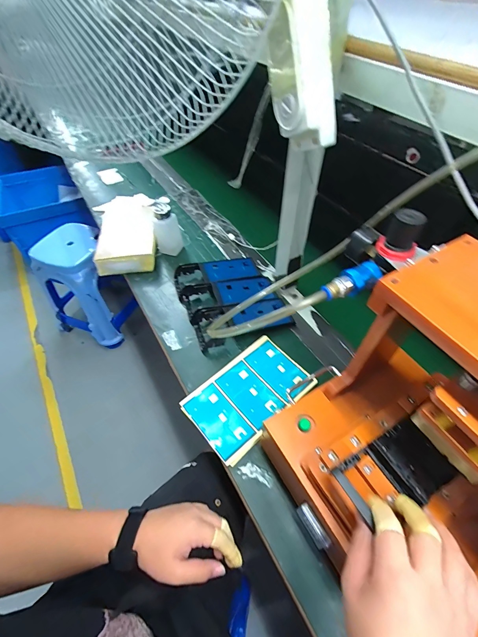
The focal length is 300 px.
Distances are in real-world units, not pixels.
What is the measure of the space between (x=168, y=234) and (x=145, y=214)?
10.98 inches

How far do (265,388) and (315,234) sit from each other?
331 millimetres

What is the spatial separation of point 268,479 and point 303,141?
528mm

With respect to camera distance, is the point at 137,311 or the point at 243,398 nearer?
the point at 243,398

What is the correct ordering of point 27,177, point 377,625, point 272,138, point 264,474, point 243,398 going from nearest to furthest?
point 377,625
point 264,474
point 243,398
point 272,138
point 27,177

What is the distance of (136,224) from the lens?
991mm

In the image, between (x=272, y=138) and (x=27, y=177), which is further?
(x=27, y=177)

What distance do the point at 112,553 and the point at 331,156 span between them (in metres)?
0.66

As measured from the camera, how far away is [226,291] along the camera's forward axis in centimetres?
70.4

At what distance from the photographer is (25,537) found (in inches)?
14.37

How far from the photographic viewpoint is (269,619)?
929 millimetres

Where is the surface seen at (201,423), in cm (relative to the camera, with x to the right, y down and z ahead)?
(-6.9, 19.1, 53.6)

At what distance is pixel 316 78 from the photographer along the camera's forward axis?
365 mm

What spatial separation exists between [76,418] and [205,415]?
1.45 m

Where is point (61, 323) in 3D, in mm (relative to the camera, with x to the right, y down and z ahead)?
(-926, 26, 1545)

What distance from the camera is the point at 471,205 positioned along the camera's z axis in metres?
0.33

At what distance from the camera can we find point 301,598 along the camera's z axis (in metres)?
0.40

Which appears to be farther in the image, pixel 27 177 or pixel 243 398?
pixel 27 177

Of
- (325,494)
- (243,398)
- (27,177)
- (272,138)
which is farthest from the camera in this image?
(27,177)

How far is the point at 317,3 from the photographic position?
0.34 metres

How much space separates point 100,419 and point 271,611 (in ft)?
4.01

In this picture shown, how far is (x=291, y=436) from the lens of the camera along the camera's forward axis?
1.341ft

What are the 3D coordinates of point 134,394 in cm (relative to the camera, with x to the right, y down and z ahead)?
(-60.8, 44.5, 172.6)
